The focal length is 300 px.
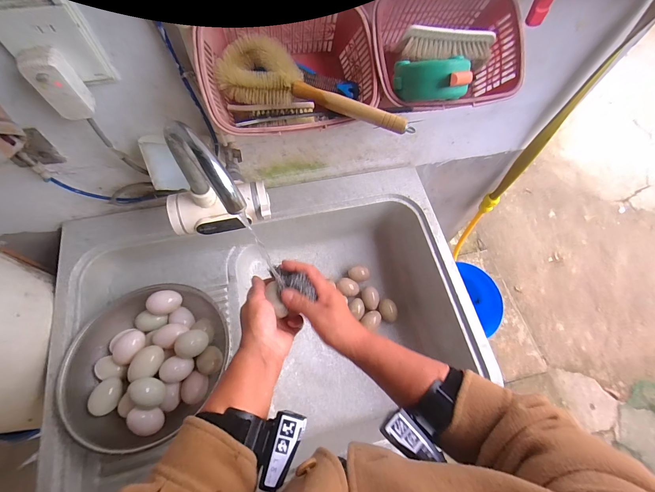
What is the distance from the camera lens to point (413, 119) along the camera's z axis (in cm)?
61.6

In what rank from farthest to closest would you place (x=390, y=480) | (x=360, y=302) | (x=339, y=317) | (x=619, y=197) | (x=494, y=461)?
(x=619, y=197)
(x=360, y=302)
(x=339, y=317)
(x=494, y=461)
(x=390, y=480)

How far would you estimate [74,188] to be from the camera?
534 mm

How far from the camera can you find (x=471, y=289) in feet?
3.327

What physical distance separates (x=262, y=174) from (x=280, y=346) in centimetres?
40.2

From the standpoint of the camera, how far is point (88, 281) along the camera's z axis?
0.599 metres

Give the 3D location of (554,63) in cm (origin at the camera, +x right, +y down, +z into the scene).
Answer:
(44.6, -35.9, 58.4)

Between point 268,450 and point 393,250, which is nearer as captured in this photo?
point 268,450

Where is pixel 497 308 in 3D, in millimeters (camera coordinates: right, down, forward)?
(535, 197, 937)

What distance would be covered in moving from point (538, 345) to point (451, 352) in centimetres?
121.1

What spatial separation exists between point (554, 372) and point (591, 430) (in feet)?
0.841

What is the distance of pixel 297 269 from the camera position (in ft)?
1.378

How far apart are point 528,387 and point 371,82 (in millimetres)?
1470

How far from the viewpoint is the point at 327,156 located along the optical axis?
0.650m

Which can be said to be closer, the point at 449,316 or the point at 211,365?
the point at 211,365

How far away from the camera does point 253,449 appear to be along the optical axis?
0.301m

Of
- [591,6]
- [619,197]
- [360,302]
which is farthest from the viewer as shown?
[619,197]

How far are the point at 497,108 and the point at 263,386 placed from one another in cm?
69.8

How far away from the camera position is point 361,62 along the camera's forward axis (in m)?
0.402

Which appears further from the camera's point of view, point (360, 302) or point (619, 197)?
point (619, 197)

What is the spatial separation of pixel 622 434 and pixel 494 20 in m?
1.784

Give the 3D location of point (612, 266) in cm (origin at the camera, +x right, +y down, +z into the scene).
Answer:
(169.0, 12.1, 176.5)

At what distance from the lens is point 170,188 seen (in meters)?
0.556
